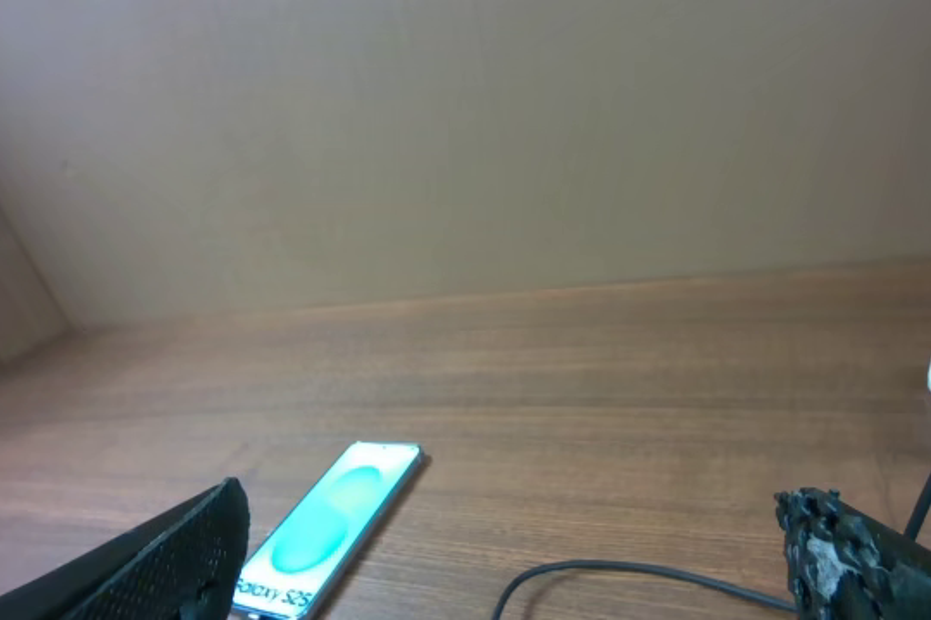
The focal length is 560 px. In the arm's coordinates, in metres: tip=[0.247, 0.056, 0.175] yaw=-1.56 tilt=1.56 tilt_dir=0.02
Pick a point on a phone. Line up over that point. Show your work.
Phone: at (300, 560)
Going straight down, the gripper lands: below the image
Error right in the image ≈ -0.174 m
Error up in the image ≈ 0.171 m
Image right, in the arm's axes = (cos(yaw), sin(yaw)) = (cos(-1.56), sin(-1.56)) = (0.011, -1.000)
Image up, in the arm's axes = (-sin(yaw), cos(yaw)) = (1.000, 0.011)
Move = error right × image right + error up × image up = -0.174 × (0.011, -1.000) + 0.171 × (1.000, 0.011) = (0.169, 0.176) m
Goal = tip + move = (0.247, 0.056) + (0.169, 0.176) = (0.416, 0.232) m
Distance to move = √(0.169² + 0.176²) = 0.244 m
Lined up to begin with (within 0.02 m)? 0.244 ≥ 0.02, so no
